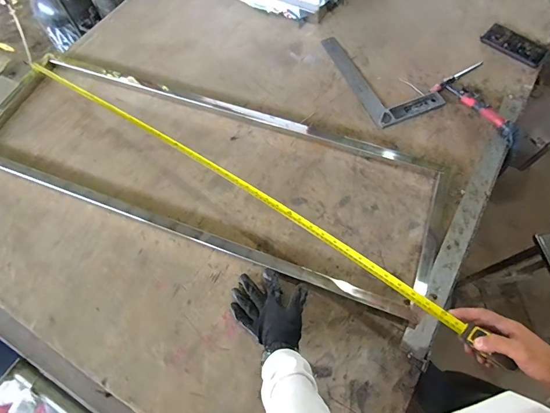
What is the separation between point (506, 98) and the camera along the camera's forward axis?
0.924m

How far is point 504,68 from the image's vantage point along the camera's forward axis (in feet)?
3.218

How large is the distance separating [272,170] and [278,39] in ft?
1.467

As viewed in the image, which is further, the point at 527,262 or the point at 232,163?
the point at 527,262

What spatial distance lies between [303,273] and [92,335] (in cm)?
43.5

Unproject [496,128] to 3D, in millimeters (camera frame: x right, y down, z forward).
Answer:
(552, -195, 872)

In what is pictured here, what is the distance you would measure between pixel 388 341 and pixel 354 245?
20.2 cm

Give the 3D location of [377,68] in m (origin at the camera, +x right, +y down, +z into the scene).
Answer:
(0.286, -0.385, 0.975)

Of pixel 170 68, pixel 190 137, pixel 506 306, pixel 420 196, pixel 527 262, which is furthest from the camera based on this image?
pixel 506 306

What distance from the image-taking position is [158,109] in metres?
0.934

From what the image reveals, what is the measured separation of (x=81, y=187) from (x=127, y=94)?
1.004 feet

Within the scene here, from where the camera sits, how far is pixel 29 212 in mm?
812

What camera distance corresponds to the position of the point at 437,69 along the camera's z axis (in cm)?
96.3

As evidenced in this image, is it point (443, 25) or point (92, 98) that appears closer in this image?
point (92, 98)

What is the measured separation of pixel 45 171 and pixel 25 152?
0.100 metres

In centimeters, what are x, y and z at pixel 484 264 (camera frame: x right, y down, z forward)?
(90.3, 25.2, 151.0)

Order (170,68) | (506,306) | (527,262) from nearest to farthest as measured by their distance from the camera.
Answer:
(170,68), (527,262), (506,306)

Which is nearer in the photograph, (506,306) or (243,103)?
(243,103)

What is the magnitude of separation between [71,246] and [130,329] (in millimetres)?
239

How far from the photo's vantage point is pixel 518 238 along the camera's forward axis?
5.057ft

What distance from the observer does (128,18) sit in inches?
43.14

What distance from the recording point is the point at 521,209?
1596mm

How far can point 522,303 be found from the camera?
1390 mm
